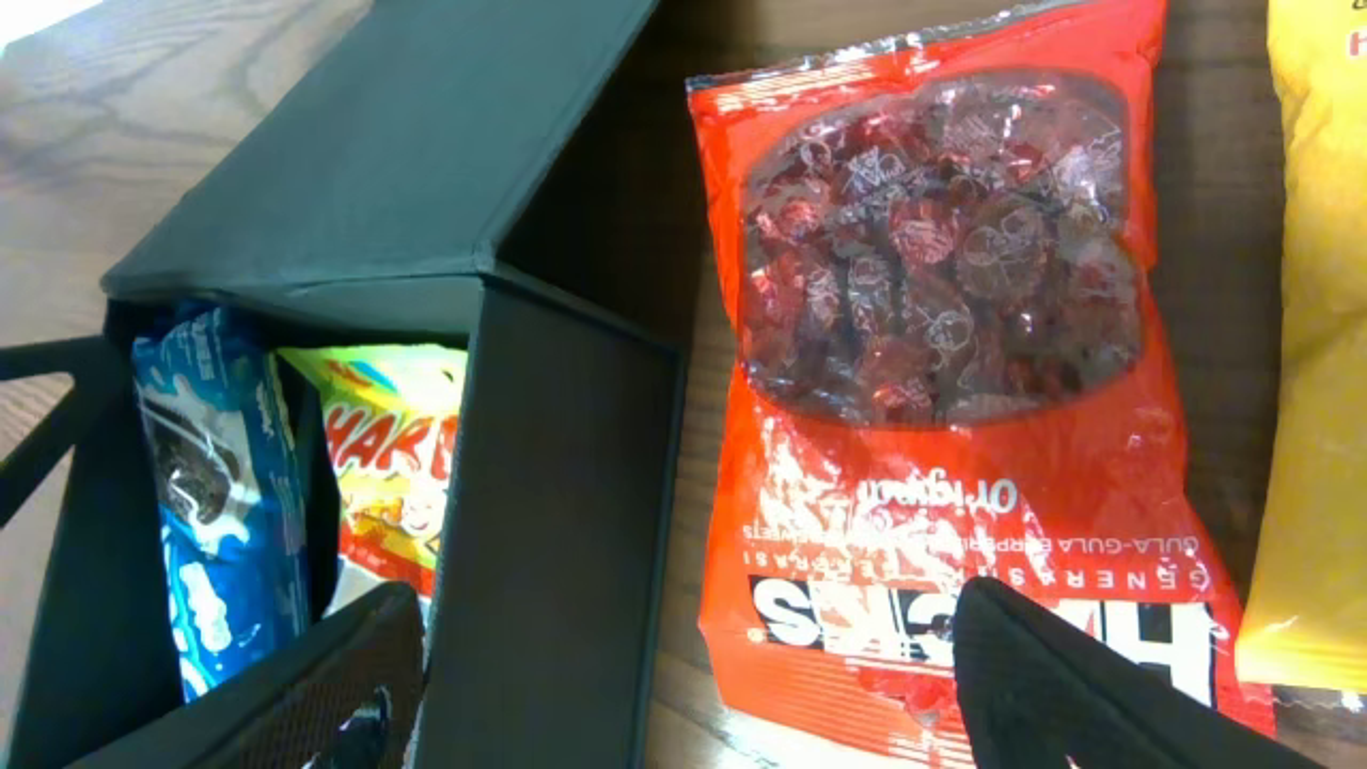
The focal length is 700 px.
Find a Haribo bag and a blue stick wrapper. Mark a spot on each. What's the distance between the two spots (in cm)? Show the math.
Haribo bag: at (955, 445), depth ≈ 13.8 cm
Blue stick wrapper: at (229, 498), depth ≈ 22.7 cm
Difference in the image plane ≈ 20.5 cm
Depth difference = 22.7 − 13.8 = 8.9 cm
Total distance = √(difference in the image plane² + depth difference²) = √(20.5² + 8.9²) = 22.3 cm
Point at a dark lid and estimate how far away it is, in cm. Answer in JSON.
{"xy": [376, 182], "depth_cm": 19.3}
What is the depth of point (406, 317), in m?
0.202
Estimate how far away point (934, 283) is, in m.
0.145
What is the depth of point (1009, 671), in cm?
8.0
